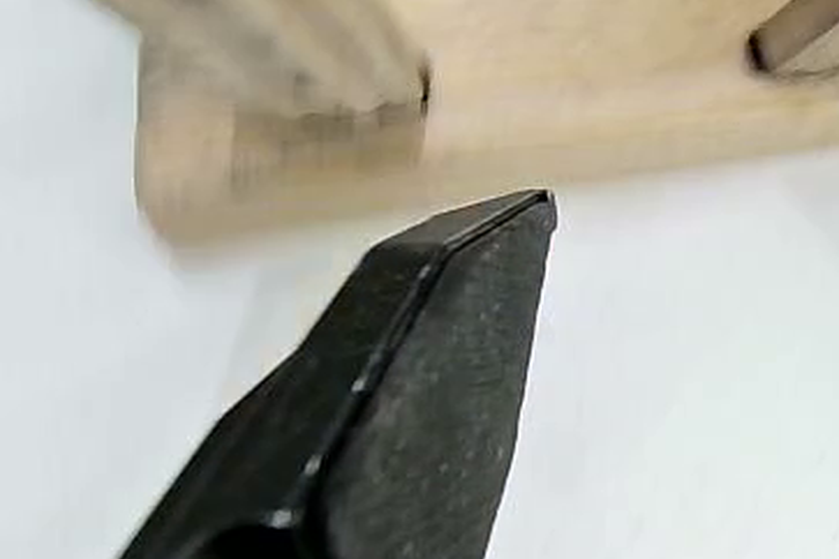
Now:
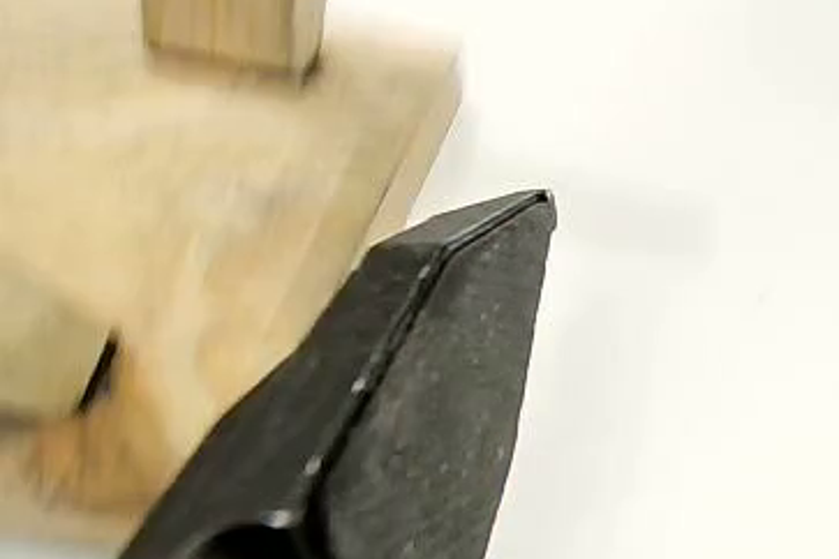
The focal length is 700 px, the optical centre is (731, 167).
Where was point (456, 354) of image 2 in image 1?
on the gripper
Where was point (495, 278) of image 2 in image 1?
on the gripper
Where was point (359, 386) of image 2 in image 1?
on the gripper
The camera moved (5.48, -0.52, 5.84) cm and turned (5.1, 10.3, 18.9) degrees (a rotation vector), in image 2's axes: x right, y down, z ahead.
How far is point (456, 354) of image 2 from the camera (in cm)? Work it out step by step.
In image 1: it moves with the camera, so can't triangulate
Estimated depth: about 7.0 cm
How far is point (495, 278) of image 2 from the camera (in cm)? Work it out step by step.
In image 1: it moves with the camera, so can't triangulate
Estimated depth: about 8.2 cm
